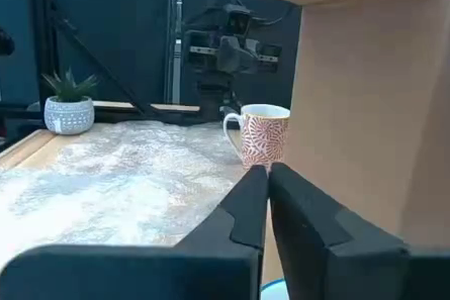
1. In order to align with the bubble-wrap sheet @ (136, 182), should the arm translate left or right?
left
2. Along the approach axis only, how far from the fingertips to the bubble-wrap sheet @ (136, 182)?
approximately 34.7 cm
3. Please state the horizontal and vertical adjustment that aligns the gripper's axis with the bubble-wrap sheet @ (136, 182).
left: 16.4 cm / down: 21.5 cm
